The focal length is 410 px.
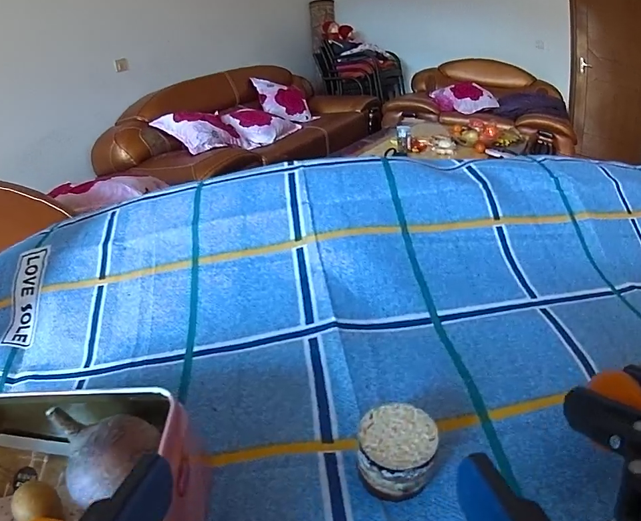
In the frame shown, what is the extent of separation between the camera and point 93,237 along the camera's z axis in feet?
1.015

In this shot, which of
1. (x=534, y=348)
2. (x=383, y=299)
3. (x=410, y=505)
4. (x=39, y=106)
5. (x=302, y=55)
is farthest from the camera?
(x=302, y=55)

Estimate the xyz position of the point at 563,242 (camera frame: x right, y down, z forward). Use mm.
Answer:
(200, -24, 297)

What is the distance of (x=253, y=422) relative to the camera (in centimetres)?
19.1

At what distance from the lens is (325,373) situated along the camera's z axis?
0.704ft

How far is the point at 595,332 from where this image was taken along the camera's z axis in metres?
0.221

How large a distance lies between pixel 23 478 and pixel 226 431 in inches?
4.94

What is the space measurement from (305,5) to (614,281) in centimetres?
444.0

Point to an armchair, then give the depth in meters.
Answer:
(486, 71), 3.192 meters

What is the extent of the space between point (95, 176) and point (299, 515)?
253.4cm

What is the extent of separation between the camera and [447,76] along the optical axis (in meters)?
3.334

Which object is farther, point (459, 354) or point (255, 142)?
point (255, 142)

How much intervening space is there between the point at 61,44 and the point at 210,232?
2.445 meters

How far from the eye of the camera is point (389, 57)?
11.996 ft

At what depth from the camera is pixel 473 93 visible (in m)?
2.986

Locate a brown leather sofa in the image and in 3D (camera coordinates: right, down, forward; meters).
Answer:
(210,94), at (-0.730, -1.175, 2.601)

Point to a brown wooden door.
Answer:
(612, 59)

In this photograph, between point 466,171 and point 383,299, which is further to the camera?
point 466,171

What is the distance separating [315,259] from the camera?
0.288 meters

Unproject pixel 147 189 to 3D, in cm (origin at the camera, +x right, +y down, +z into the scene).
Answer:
(-61.2, -27.7, 137.1)
